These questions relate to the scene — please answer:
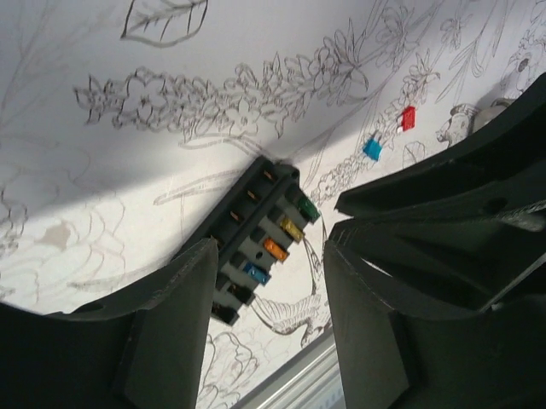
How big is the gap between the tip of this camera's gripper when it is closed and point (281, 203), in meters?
0.044

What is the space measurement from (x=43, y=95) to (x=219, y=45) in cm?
7.8

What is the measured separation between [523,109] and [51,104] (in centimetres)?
20.3

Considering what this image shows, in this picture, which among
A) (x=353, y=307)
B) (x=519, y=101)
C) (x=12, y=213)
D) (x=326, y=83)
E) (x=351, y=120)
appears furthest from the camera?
(x=351, y=120)

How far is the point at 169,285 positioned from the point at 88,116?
3.50 inches

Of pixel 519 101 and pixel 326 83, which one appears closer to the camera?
pixel 519 101

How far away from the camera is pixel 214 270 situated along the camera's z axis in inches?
5.36

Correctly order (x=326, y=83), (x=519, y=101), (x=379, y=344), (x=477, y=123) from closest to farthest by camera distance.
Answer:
(x=379, y=344) < (x=519, y=101) < (x=326, y=83) < (x=477, y=123)

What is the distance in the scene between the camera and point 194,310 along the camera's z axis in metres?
0.103

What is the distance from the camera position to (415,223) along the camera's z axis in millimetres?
159

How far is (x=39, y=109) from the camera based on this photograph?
12.6cm

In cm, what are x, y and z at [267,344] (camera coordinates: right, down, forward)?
(-0.5, 12.1, 29.0)

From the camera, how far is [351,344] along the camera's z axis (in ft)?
0.306

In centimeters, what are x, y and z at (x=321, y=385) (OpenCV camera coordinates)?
(5.7, 21.4, 39.4)

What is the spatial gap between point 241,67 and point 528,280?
0.174m

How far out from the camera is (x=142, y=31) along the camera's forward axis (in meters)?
0.136

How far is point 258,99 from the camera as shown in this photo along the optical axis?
183 millimetres

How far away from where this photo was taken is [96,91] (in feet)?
0.442

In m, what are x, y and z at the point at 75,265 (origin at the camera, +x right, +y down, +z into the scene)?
(-0.095, 0.029, 0.159)

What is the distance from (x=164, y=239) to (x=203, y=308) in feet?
0.260

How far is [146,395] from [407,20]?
0.264 metres

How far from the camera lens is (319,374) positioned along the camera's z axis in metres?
0.380

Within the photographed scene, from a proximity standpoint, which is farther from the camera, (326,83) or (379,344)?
(326,83)

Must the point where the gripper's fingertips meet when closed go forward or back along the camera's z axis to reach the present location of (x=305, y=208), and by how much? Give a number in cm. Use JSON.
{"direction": "forward", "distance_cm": 4.4}

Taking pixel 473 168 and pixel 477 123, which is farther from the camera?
pixel 477 123

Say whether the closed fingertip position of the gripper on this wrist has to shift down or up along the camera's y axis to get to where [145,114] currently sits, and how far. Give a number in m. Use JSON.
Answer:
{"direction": "up", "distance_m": 0.059}

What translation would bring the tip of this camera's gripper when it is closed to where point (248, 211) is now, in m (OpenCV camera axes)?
(-0.008, -0.015, 0.040)
